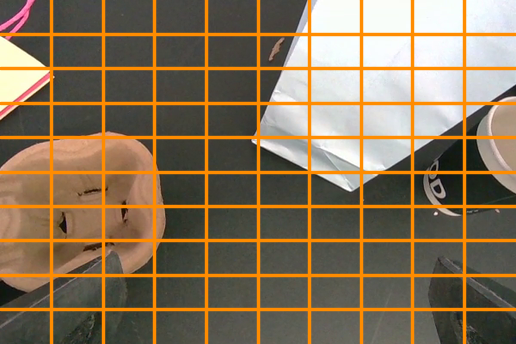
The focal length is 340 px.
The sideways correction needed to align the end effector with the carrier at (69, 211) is 163 mm left.
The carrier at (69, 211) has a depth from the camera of 259 mm.
